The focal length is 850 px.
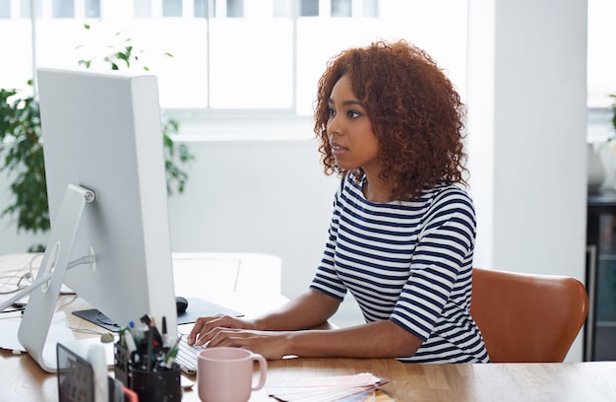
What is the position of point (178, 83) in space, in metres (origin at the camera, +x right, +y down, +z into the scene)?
(-0.65, -0.59, 4.28)

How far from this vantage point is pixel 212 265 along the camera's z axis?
2.38 m

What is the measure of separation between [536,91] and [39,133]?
219cm

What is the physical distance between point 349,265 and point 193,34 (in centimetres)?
275

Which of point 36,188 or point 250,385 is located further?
point 36,188

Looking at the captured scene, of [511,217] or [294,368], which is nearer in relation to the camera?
[294,368]

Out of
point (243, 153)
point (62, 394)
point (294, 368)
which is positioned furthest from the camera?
point (243, 153)

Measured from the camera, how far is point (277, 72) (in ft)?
14.1

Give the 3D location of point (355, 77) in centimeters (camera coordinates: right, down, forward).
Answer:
(10, -25, 173)

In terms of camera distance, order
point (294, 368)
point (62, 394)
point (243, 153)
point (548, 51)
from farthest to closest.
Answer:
point (243, 153) → point (548, 51) → point (294, 368) → point (62, 394)

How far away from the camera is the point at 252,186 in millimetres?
4180

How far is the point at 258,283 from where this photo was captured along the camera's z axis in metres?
2.13

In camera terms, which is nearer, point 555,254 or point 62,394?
point 62,394

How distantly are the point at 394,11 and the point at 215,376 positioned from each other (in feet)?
10.9

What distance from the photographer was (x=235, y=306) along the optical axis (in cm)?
188

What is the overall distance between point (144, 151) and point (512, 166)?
250 centimetres

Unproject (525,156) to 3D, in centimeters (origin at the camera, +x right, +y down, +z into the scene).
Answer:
(87, -18, 342)

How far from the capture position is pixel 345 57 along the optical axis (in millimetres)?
1786

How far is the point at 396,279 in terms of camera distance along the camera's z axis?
169cm

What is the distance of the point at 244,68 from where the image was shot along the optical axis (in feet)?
14.1

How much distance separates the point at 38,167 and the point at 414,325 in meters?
2.70

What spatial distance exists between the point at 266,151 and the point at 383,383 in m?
2.87

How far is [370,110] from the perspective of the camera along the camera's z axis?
5.58 ft
